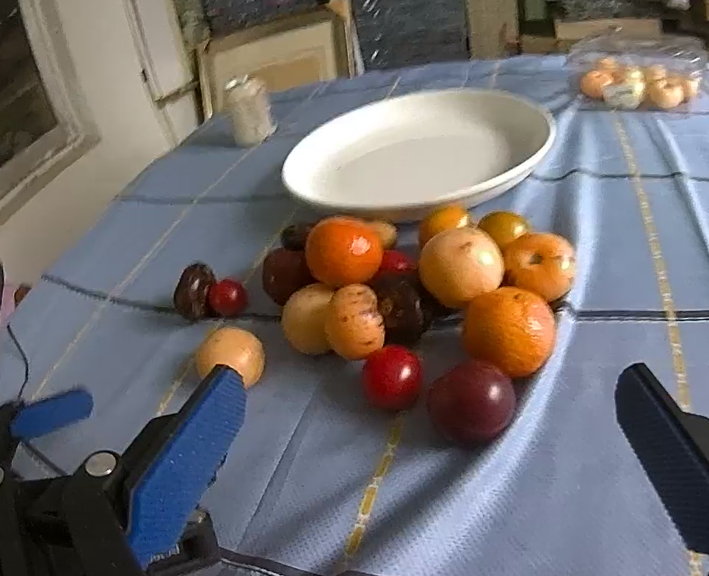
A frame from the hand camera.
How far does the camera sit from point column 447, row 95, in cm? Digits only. 47.1
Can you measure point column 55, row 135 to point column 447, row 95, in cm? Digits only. 139.3
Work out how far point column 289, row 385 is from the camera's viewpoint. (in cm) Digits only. 26.3
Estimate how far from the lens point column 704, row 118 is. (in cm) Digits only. 36.3
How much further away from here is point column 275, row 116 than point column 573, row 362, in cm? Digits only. 46.2
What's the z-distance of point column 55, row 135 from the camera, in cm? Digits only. 122.4
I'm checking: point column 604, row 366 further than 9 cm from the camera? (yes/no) yes
